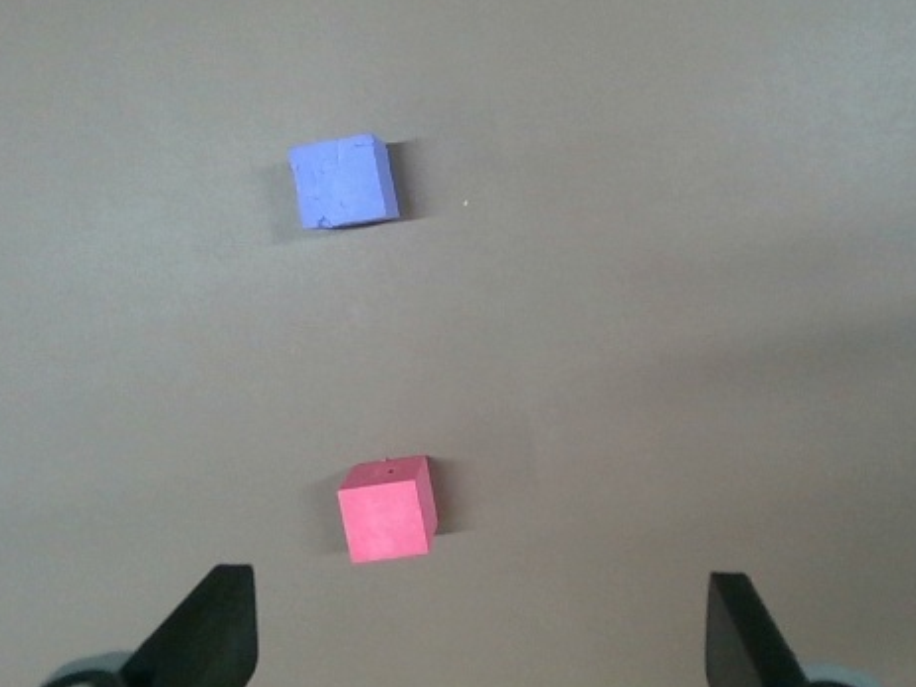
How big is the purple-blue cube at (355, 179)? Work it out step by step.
True size ≈ 6.7 cm
Edge pixels: (297, 190), (390, 174)
Size in pixels = √((390 - 297)² + (190 - 174)²) = 94 px
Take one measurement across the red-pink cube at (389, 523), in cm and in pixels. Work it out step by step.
True size ≈ 7.3 cm
Edge pixels: (381, 462), (394, 556)
Size in pixels = √((394 - 381)² + (556 - 462)²) = 95 px
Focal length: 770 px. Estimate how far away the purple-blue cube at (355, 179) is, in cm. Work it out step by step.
Depth = focal length × true size / size in pixels = 770 × 6.7 / 94 = 54.9 cm
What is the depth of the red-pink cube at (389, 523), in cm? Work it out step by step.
Depth = focal length × true size / size in pixels = 770 × 7.3 / 95 = 59.2 cm
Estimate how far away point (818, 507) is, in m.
0.638
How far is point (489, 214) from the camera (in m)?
0.606
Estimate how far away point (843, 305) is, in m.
0.616
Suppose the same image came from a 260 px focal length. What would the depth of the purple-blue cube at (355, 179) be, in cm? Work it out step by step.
Depth = focal length × true size / size in pixels = 260 × 6.7 / 94 = 18.5 cm
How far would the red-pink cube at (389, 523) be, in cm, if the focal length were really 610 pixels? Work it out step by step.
Depth = focal length × true size / size in pixels = 610 × 7.3 / 95 = 46.9 cm
